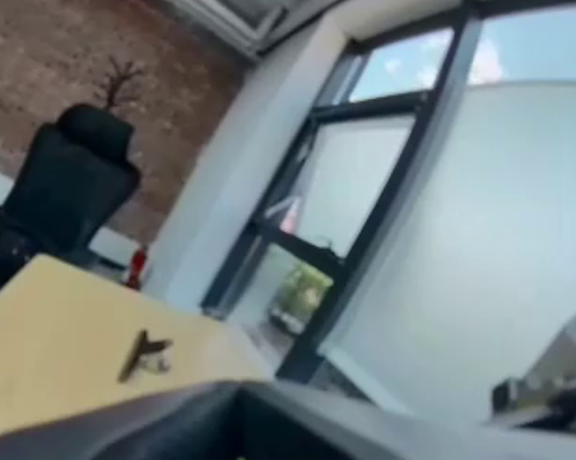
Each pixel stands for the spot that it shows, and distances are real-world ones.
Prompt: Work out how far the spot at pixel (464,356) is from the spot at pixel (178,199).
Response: ~261.0 centimeters

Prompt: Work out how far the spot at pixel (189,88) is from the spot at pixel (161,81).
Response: ~28.3 centimeters

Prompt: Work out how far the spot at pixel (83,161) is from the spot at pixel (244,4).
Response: ~243.8 centimeters

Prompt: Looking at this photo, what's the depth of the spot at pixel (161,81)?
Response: The camera is 233.6 centimeters from the spot at pixel (161,81).

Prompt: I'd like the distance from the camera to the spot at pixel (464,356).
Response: Close to 76.6 centimeters.

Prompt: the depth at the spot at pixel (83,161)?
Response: The camera is 96.6 centimeters from the spot at pixel (83,161).

